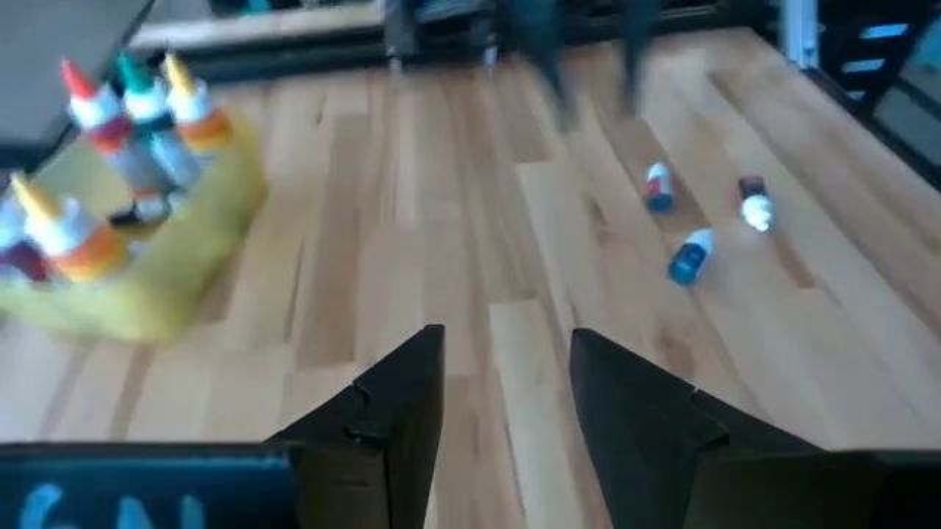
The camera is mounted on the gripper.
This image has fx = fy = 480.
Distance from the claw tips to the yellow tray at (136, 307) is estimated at 28 cm.
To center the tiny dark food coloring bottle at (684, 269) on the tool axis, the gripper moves 13 cm right and 5 cm down.
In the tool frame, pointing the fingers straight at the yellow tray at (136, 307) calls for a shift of 22 cm left and 6 cm down.
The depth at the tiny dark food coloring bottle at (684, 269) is 32 cm.
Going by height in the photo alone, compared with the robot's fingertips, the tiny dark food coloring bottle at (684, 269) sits higher.
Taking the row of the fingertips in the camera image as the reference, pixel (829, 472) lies below it.
